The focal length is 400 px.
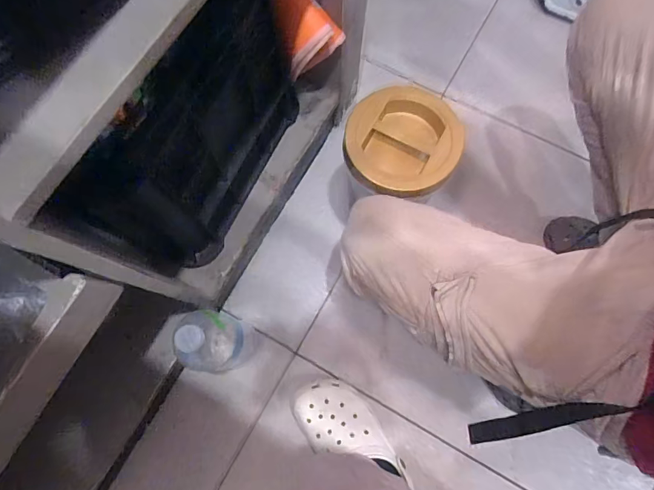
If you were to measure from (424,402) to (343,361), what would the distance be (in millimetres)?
149

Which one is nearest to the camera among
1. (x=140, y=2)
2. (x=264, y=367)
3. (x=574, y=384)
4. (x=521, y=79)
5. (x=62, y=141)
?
(x=62, y=141)

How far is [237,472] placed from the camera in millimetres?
629

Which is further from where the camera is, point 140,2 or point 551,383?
point 551,383

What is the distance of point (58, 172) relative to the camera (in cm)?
25.4

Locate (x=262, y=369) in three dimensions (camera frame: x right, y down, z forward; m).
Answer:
(-0.111, 0.214, 0.688)

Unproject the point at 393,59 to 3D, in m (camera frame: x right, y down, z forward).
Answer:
(0.148, -0.411, 0.887)

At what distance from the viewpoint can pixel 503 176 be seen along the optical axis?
0.798 meters

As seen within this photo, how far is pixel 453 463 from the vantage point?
0.650 m

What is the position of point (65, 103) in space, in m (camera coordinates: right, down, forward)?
(-0.169, -0.092, 0.260)

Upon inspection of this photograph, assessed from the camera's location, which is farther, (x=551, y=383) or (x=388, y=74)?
(x=388, y=74)

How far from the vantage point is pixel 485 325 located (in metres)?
0.436

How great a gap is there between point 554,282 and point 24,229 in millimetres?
477

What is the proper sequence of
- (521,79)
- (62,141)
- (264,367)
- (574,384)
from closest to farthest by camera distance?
(62,141) < (574,384) < (264,367) < (521,79)

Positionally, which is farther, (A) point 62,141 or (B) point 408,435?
(B) point 408,435

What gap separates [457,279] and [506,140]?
498 mm

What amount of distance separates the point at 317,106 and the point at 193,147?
32.4 centimetres

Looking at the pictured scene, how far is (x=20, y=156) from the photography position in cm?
25.1

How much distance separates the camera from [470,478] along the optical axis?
645mm

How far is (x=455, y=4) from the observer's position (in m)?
0.881

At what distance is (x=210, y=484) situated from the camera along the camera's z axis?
657 millimetres

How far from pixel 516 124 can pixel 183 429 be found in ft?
2.783

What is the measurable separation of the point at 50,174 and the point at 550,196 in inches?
31.33
